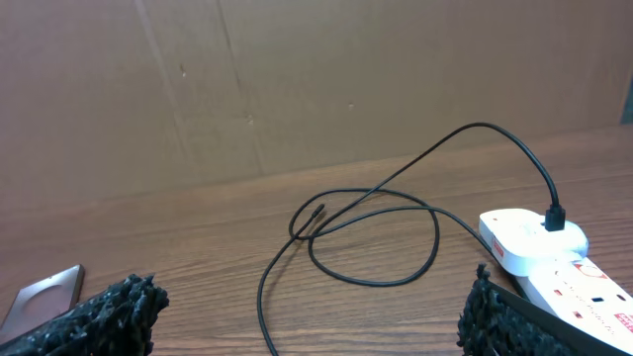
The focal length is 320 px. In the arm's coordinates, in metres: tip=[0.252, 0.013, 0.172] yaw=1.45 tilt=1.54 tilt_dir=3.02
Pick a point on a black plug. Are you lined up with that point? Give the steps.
Black plug: at (555, 214)
Spot straight below the gripper: below the picture
Error right in the picture ≈ 0.195 m
Error up in the picture ≈ 0.169 m
Picture right, in the arm's axes = (cos(yaw), sin(yaw)) = (cos(1.45), sin(1.45)) = (0.121, 0.993)
Picture up, in the arm's axes = (-sin(yaw), cos(yaw)) = (-0.993, 0.121)
Move = error right × picture right + error up × picture up = 0.195 × (0.121, 0.993) + 0.169 × (-0.993, 0.121) = (-0.144, 0.214) m
Target = tip + move = (0.252, 0.013) + (-0.144, 0.214) = (0.108, 0.227) m
Distance to move = √((-0.144)² + 0.214²) = 0.258 m
Lined up (within 0.02 m)? 0.258 ≥ 0.02, so no
